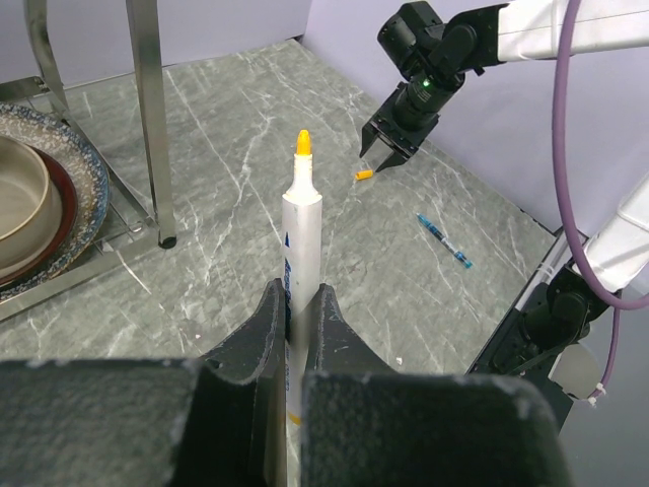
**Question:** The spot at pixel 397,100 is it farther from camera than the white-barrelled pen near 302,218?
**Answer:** Yes

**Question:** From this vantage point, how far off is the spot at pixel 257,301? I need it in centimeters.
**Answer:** 49.1 cm

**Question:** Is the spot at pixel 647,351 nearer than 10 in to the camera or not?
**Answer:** No

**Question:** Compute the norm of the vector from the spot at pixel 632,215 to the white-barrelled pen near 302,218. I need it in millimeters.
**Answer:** 424 mm

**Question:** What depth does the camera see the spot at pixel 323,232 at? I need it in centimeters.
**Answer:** 58.5 cm

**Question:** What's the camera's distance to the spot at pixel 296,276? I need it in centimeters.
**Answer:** 12.7 cm

